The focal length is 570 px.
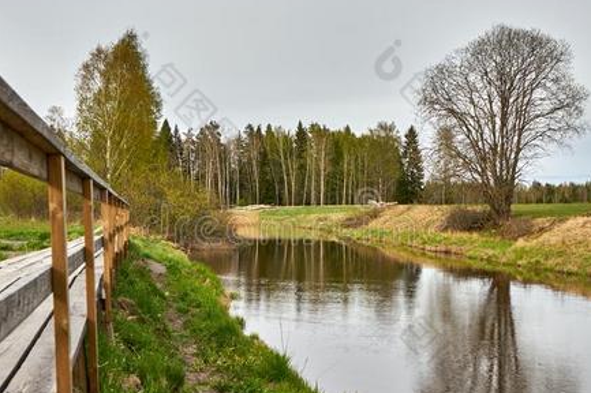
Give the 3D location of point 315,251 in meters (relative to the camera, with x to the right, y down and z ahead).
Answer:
(0.96, 2.60, 26.78)

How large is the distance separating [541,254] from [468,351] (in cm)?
1346

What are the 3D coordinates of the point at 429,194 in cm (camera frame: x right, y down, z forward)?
(868, -13, 3703)

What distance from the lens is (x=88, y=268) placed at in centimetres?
414

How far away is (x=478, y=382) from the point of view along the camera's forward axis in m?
8.28

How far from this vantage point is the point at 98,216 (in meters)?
29.6

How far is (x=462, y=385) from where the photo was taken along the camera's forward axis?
814 centimetres

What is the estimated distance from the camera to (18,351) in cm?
330

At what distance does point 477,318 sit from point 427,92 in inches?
695

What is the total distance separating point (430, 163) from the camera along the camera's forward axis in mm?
27794

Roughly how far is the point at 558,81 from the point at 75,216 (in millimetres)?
22807

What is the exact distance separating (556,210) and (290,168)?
4126cm

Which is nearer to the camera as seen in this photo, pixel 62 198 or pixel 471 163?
pixel 62 198

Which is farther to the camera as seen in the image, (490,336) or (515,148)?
(515,148)

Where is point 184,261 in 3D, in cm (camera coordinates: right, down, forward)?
(-314, 184, 1621)

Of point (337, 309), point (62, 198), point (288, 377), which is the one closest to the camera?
point (62, 198)

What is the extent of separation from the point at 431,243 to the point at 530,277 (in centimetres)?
1005

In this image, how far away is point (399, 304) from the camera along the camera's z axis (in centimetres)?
1390

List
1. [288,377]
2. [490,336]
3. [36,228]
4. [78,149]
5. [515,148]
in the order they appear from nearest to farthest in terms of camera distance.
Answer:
[288,377] → [490,336] → [36,228] → [78,149] → [515,148]

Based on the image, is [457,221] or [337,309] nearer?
[337,309]

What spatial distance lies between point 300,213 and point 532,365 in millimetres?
46793

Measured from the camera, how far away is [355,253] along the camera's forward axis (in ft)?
87.6

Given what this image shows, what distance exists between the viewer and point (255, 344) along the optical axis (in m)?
8.51
